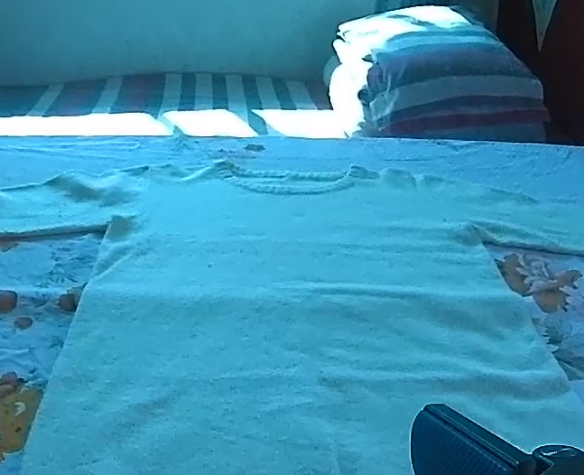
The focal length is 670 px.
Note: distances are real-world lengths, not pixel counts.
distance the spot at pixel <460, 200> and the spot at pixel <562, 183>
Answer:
Roughly 7 inches
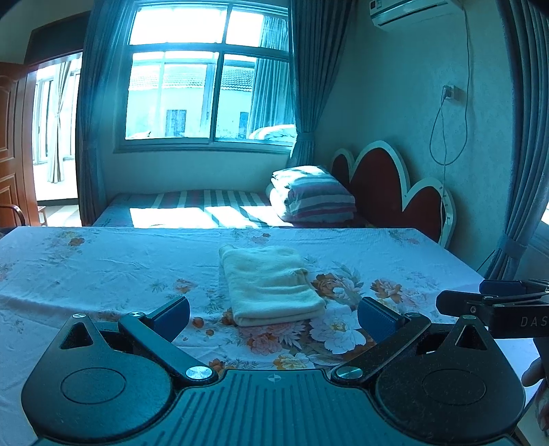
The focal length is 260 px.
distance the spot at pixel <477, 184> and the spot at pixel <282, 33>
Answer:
Roughly 80 inches
